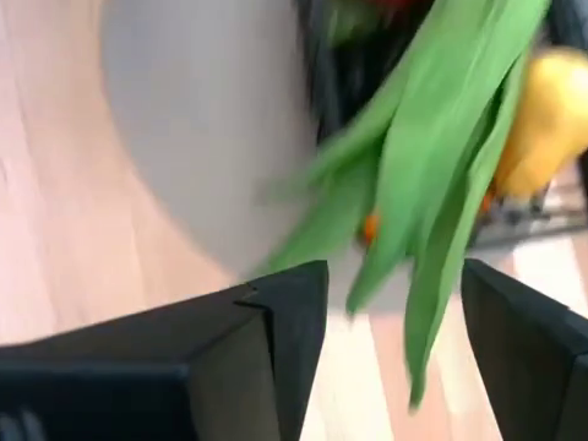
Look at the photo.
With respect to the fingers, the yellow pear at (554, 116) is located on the right.
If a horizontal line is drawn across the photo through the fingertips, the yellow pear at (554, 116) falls above it.
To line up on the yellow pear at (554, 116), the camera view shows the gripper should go up.
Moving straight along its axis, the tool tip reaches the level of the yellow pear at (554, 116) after 16.4 cm.
